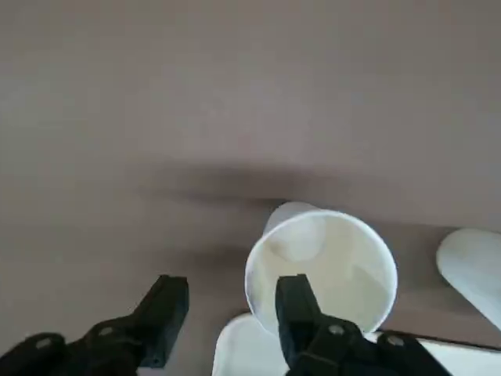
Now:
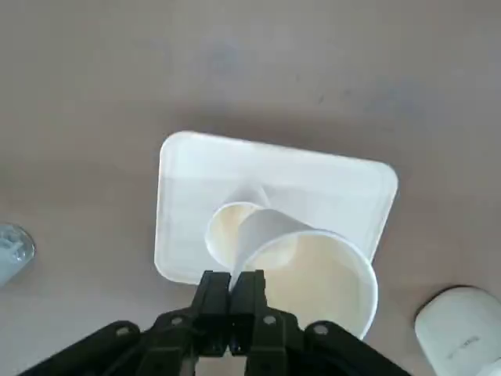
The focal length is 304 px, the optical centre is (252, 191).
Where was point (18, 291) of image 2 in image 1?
out of view
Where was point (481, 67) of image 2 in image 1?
out of view
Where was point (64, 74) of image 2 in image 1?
[94, 235]
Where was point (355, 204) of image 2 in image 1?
out of view
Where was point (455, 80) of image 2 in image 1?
out of view
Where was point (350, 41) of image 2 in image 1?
[480, 197]
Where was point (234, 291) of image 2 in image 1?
on the gripper
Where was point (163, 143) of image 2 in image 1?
[219, 326]
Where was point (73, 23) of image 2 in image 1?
[114, 175]
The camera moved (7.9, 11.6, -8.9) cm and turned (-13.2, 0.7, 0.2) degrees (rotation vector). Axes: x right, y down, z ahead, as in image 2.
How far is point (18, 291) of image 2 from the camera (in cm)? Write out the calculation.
Same point in image 1: out of view, so can't triangulate
Depth ≈ 45.8 cm
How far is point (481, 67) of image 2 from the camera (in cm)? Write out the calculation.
Same point in image 1: out of view, so can't triangulate
Depth ≈ 34.8 cm
